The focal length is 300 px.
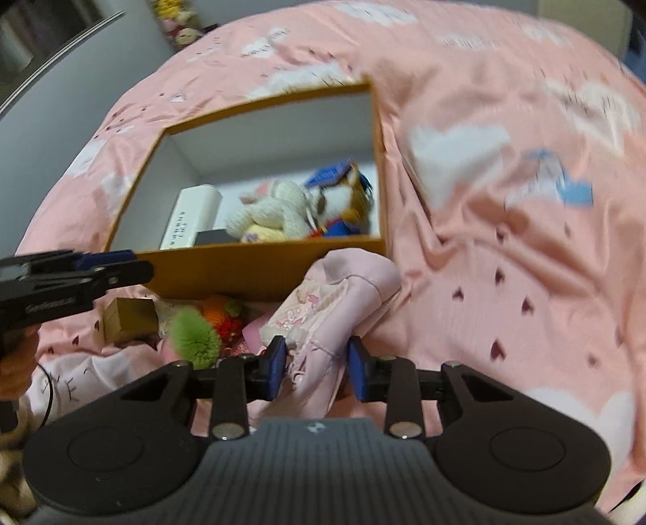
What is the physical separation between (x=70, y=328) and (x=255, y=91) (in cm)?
51.1

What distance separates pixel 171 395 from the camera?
2.61 inches

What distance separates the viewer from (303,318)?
153 millimetres

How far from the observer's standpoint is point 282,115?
34.8cm

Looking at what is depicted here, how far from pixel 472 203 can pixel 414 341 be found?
6.19 inches

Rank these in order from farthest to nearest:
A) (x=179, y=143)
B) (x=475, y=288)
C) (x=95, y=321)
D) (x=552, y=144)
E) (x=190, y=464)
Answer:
(x=179, y=143), (x=95, y=321), (x=552, y=144), (x=475, y=288), (x=190, y=464)

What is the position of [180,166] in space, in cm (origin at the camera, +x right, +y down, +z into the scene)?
(-20.9, -16.0, 41.1)

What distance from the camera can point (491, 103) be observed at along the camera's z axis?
11.50 inches

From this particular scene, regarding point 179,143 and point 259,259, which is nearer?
point 259,259

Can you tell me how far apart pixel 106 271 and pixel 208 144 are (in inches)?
11.47

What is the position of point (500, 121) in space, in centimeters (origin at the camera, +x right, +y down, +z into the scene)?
(21.0, -17.1, 26.8)

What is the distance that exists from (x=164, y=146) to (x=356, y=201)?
0.970 feet

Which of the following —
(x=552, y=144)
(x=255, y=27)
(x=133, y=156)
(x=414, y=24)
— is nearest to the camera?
(x=552, y=144)

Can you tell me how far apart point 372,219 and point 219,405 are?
272 mm

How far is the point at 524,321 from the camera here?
165 mm

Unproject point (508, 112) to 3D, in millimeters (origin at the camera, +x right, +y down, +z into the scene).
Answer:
(232, -193, 275)

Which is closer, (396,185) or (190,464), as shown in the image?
(190,464)

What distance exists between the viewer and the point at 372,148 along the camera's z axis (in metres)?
0.389

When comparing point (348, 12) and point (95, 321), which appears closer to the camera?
point (95, 321)

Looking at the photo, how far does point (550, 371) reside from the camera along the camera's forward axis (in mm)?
134

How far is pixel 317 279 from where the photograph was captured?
0.164 metres

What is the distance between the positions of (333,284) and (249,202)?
7.52 inches

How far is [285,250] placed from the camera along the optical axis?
0.751 feet
